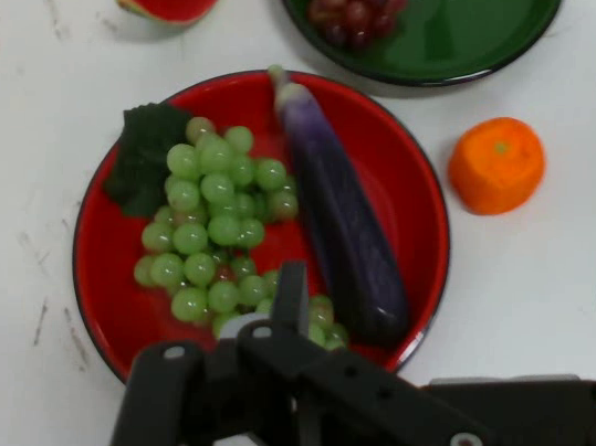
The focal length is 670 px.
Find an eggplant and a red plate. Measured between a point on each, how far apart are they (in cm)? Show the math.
Eggplant: pixel (352, 248), depth ≈ 41.4 cm
Red plate: pixel (126, 317), depth ≈ 43.3 cm
Offset in the image plane ≈ 15.2 cm
Depth offset = 43.3 − 41.4 = 1.9 cm
Straight-line distance = √(offset in the image plane² + depth offset²) = √(15.2² + 1.9²) = 15.3 cm
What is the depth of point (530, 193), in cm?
44.4
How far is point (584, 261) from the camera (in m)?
0.455
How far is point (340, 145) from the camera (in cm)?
44.5
